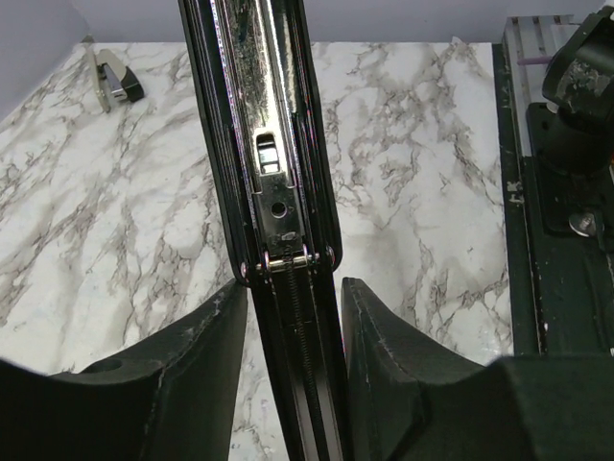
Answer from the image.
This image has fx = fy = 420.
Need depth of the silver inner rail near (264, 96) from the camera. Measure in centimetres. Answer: 11.7 centimetres
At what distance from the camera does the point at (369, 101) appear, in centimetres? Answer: 55.6 centimetres
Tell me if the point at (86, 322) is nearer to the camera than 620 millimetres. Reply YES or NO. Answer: YES
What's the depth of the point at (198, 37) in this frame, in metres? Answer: 0.118 metres
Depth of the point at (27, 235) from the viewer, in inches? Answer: 19.0 inches
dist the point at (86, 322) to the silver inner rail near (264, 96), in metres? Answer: 0.370 metres
